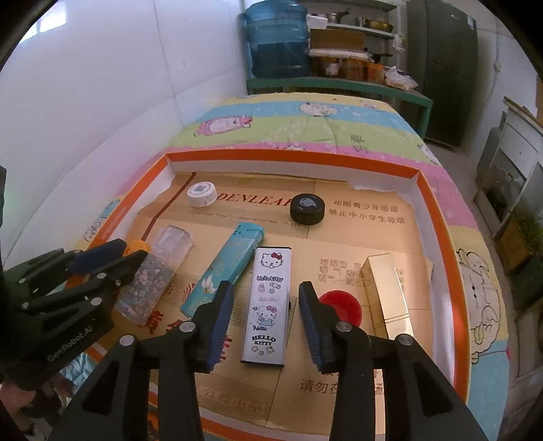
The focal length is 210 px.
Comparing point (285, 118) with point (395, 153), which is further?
point (285, 118)

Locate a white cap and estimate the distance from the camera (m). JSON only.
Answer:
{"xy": [202, 194], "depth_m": 0.193}

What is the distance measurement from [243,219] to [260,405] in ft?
0.470

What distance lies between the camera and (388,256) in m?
0.123

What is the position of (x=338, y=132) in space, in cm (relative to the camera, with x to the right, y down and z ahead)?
(11.5, -16.2, 29.8)

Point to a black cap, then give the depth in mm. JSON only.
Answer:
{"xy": [307, 209], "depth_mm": 165}

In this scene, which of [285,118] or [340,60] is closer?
[285,118]

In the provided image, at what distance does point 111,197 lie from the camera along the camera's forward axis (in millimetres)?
256

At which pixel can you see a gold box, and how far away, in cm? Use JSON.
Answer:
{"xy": [387, 295], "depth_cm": 10.7}

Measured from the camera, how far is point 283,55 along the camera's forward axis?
0.637m

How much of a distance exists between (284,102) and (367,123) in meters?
0.212

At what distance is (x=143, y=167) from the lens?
0.302 meters

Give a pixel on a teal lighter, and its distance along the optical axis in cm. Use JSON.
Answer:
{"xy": [223, 269], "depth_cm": 13.7}

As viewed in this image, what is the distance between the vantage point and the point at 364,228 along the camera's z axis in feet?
0.533

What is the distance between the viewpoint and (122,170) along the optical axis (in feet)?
0.885

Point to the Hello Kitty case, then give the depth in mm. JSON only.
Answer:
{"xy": [269, 301], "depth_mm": 120}

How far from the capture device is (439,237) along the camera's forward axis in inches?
4.94

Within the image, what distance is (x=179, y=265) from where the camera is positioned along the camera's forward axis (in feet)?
0.484

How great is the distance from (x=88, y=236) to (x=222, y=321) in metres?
0.239

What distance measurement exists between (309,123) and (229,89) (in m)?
0.443

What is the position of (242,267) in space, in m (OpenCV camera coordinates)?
(-0.017, 0.024, 0.141)

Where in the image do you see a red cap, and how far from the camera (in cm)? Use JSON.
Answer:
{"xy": [343, 307], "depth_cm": 11.5}

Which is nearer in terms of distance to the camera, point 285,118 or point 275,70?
point 285,118
